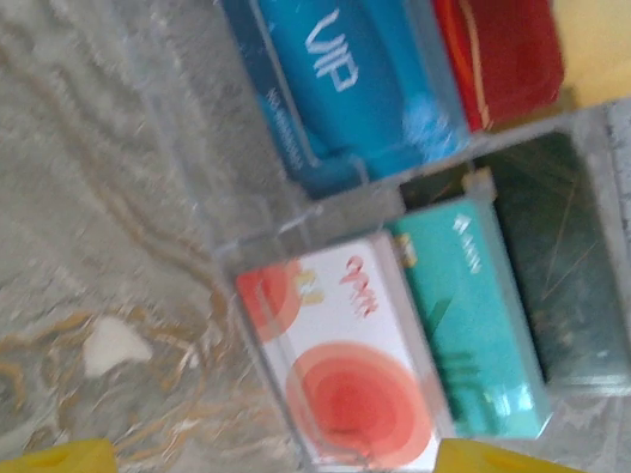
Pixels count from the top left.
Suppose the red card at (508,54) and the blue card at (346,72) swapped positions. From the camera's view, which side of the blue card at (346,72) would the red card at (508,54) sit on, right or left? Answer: left
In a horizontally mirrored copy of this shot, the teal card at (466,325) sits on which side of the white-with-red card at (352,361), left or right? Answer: left
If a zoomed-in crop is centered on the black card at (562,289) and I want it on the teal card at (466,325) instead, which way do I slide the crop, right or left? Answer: left
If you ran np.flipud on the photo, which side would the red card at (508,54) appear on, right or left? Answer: right
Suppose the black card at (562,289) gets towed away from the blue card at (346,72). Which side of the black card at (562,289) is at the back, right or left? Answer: left
